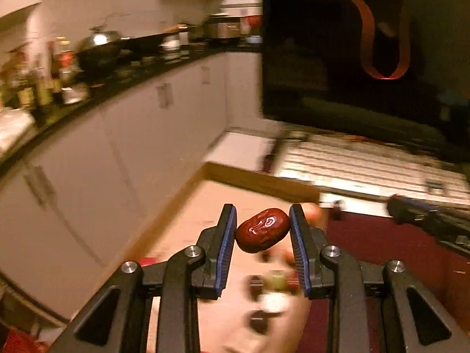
[request] So which is further, the shallow cardboard box at pixel column 261, row 181 or the wrinkled red date at pixel column 262, row 230?
[reply] shallow cardboard box
[request] What's the overall length of the wrinkled red date at pixel column 262, row 230, in m? Roughly is fine. Just the number.
[reply] 0.03
[request] How far is the shallow cardboard box at pixel column 261, row 181 to the wrinkled red date at pixel column 262, row 230, in m? Roughly is fine. Just the number.
[reply] 0.23
[request] Say the depth of the large dark monitor at pixel column 389, row 38. Report lengths in m. Roughly is fine. Just the number.
[reply] 0.28
